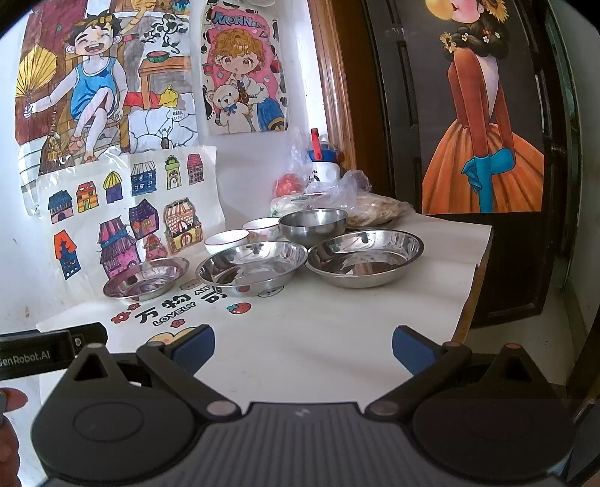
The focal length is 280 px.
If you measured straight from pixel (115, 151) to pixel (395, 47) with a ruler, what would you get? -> 0.904 metres
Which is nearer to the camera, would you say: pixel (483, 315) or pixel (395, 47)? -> pixel (395, 47)
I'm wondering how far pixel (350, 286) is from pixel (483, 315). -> 1.114 metres
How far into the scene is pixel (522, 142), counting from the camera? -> 0.768 metres
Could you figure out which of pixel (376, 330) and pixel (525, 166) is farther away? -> pixel (525, 166)
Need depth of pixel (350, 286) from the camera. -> 0.342 metres
